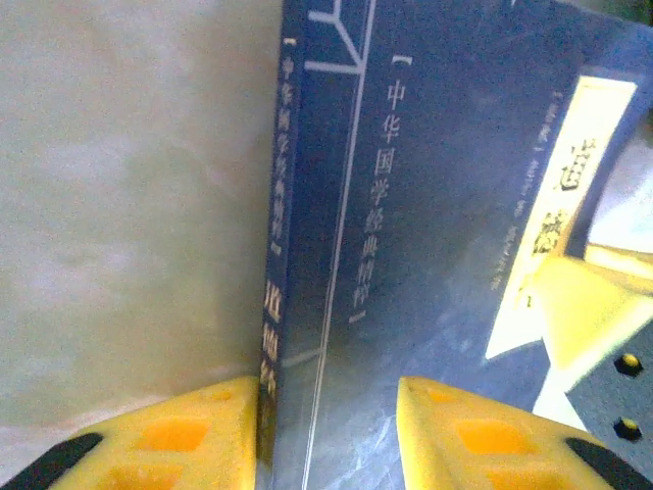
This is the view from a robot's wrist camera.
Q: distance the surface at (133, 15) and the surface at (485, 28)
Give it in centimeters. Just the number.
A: 6.2
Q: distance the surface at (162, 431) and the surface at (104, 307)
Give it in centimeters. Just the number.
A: 2.5
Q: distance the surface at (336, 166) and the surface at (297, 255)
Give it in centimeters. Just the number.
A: 1.7
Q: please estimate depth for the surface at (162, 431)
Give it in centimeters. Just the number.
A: 7.1
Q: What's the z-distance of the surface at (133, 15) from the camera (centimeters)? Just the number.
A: 5.3
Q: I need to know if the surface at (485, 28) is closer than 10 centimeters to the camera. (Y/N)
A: Y
